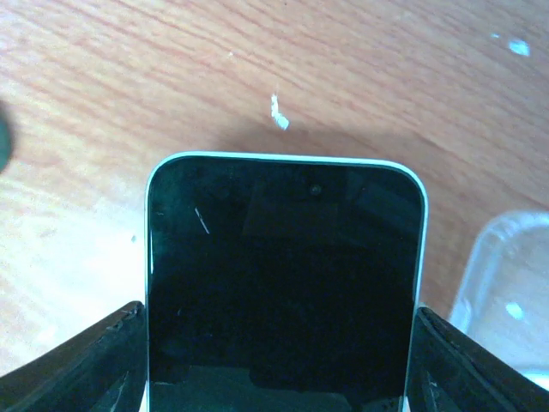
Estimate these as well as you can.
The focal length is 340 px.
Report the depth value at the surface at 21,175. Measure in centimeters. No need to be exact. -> 11 cm.
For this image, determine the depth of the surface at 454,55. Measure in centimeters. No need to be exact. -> 10 cm.
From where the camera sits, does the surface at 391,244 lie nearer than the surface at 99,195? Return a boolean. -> True
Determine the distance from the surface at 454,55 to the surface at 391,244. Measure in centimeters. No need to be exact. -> 6 cm.
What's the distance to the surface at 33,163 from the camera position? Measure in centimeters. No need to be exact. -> 11 cm.
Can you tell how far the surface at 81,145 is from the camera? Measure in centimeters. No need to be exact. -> 11 cm.
